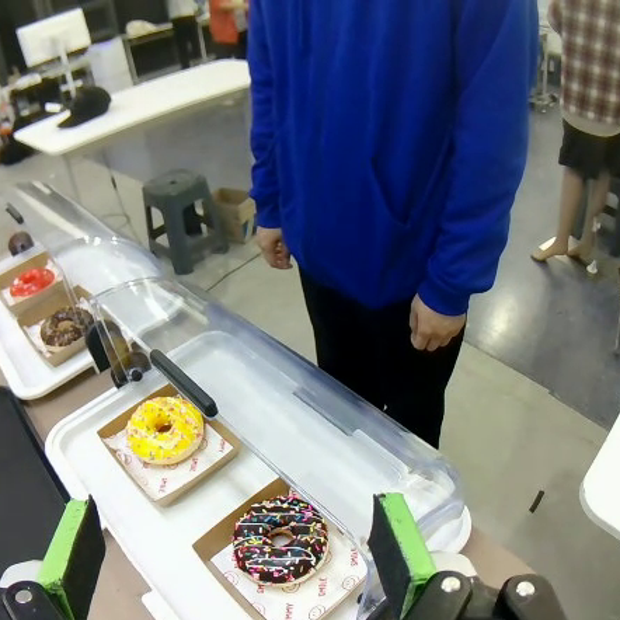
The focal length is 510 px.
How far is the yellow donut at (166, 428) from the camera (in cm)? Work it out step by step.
Actual span ~ 9.5 cm
Edge pixels: (126, 431), (204, 431)
Span in pixels = 204 - 126 = 78 px
Distance = focal length * actual span / span in pixels = 510 * 9.5 / 78 = 62.1 cm
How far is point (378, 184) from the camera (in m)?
0.670
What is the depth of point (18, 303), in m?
0.847
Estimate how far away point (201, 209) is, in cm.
275.0
